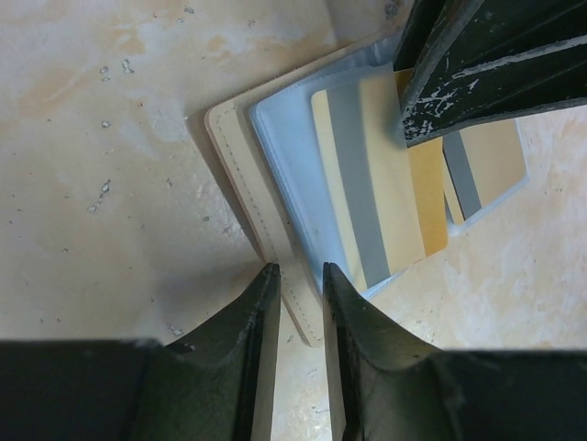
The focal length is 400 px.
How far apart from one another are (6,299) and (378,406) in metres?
0.109

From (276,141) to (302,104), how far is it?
0.017 meters

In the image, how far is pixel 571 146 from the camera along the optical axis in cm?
25.2

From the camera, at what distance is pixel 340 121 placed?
5.79 inches

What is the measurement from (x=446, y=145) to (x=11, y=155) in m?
0.159

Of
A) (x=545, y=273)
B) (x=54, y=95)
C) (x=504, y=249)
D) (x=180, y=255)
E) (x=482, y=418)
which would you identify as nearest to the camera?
(x=482, y=418)

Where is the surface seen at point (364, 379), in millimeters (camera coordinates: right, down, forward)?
(13, 30, 74)

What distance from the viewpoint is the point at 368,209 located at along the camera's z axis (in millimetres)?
161

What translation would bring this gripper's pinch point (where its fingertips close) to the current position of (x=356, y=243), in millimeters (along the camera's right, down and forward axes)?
(23, -10, 12)

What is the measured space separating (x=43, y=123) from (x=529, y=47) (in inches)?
5.62

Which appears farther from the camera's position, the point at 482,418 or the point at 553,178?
the point at 553,178

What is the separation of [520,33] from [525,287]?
0.583 ft

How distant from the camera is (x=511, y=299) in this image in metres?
0.235

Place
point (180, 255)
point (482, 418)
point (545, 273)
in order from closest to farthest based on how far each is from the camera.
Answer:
point (482, 418) < point (180, 255) < point (545, 273)

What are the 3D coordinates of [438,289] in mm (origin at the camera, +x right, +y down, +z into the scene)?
(75, 36, 202)

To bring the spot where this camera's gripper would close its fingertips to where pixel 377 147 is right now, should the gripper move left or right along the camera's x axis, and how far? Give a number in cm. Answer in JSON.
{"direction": "right", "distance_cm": 3.0}

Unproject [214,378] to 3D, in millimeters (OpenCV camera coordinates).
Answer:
(-12, 23, 58)

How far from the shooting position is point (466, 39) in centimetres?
11.4

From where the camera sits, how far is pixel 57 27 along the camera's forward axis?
0.114m

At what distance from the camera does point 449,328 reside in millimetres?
210

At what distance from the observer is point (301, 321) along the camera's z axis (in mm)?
162

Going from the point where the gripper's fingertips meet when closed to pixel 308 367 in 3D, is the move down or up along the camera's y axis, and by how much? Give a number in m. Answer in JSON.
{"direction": "down", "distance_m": 0.043}

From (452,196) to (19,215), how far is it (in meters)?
0.164

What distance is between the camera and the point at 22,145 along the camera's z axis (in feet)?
0.368

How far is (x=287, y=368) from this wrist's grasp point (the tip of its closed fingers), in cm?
4.4

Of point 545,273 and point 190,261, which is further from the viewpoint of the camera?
point 545,273

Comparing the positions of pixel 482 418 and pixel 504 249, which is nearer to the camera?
pixel 482 418
